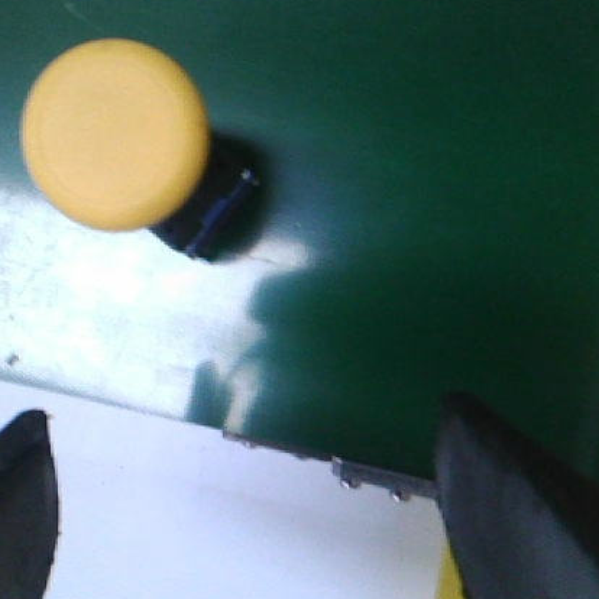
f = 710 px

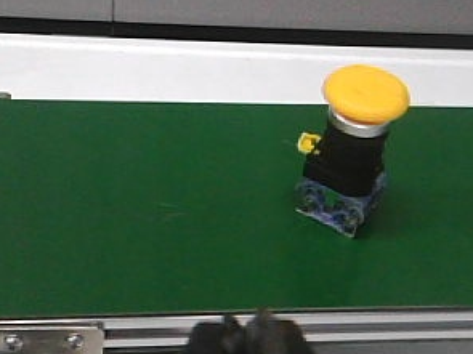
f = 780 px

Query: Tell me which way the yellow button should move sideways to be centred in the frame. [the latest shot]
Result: left
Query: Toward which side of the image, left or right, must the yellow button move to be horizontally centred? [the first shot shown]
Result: right
